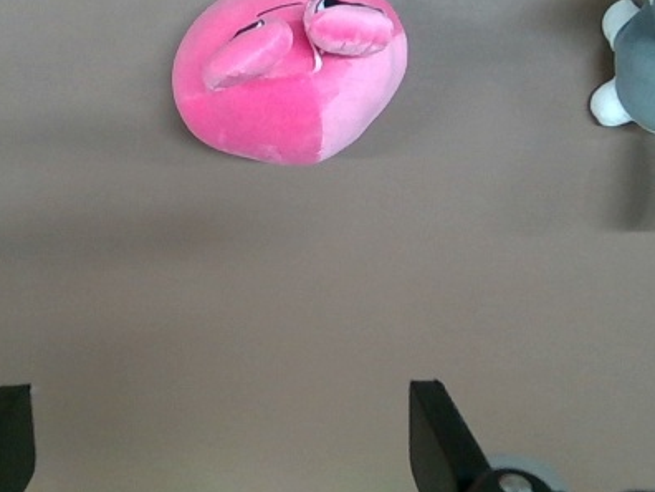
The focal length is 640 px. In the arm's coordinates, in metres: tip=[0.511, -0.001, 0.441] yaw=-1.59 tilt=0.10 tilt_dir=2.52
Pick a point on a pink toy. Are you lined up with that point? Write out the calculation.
Pink toy: pixel (290, 62)
Spot straight below the gripper: (269, 152)
Gap right in the picture ≈ 0.017 m
Gap up in the picture ≈ 0.071 m
Picture right, in the arm's axes = (cos(yaw), sin(yaw)) = (cos(-1.59), sin(-1.59)) = (-0.019, -1.000)
Picture up, in the arm's axes = (-sin(yaw), cos(yaw)) = (1.000, -0.019)
Move = gap right × picture right + gap up × picture up = 0.017 × (-0.019, -1.000) + 0.071 × (1.000, -0.019) = (0.071, -0.018) m
Goal = tip + move = (0.511, -0.001) + (0.071, -0.018) = (0.582, -0.019) m
Length of the move = √(0.071² + (-0.018)²) = 0.073 m
Lined up (within 0.02 m)? 0.073 ≥ 0.02, so no
